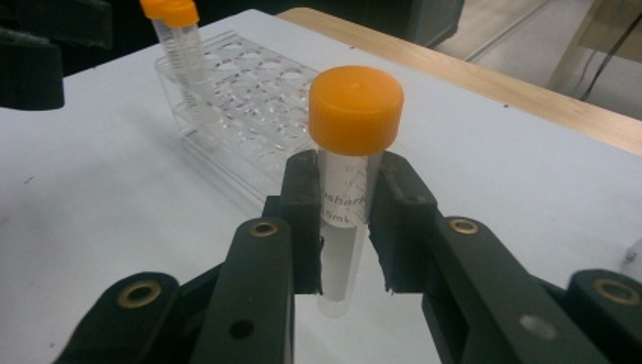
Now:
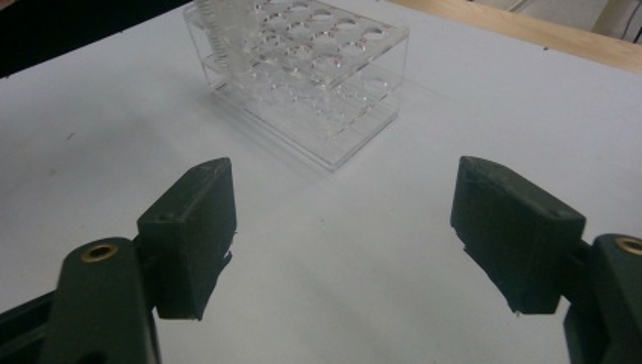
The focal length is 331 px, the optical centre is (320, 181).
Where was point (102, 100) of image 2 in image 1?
[66, 141]
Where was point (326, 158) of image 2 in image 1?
hidden
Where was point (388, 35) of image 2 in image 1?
hidden
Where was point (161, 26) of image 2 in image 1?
[136, 64]
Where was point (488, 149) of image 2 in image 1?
[451, 207]
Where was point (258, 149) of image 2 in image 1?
[225, 201]
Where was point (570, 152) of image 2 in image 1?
[526, 213]
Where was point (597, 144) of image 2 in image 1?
[551, 205]
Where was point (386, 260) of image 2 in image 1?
[348, 326]
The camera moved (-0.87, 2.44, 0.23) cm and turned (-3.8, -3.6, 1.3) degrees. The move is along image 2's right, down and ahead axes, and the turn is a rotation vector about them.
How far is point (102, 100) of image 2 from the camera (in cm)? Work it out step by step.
Same point in image 1: (66, 141)
Lens distortion: small
Without the rotation = (66, 141) rotated by (3.8, 3.6, -1.3) degrees = (94, 126)
Shift in y = 126 - 100 = 26 px
Pixels from centre = 126 - 181 = -55 px
Depth = (focal length · move down - pixels from centre · move ahead) / shift = (331 · 2.44 - (-55) · 0.23) / 26 = (807.64 - (-12.65)) / 26 = 820.29 / 26 = 31.5 cm
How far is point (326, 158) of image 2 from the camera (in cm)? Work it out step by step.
Same point in image 1: hidden, so can't triangulate
Estimated depth ≈ 24.2 cm
